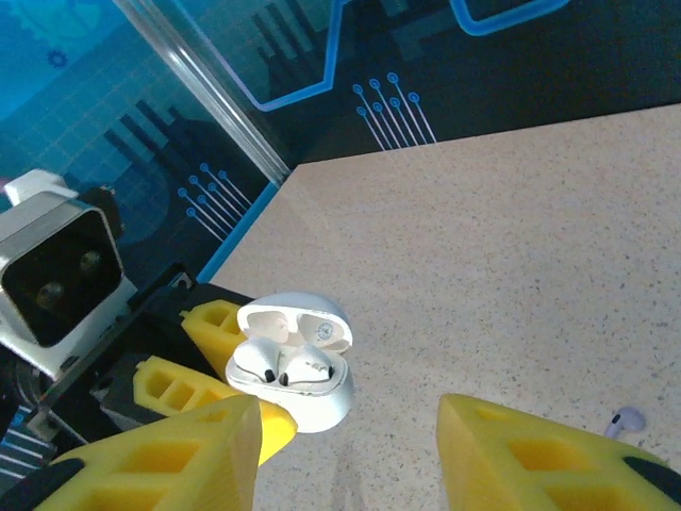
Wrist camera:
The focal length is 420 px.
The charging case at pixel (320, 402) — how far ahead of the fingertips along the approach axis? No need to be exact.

4 centimetres

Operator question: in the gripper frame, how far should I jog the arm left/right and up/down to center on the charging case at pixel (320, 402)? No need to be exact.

left by 1 centimetre, down by 4 centimetres

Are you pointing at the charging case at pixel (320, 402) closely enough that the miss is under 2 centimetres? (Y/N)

N

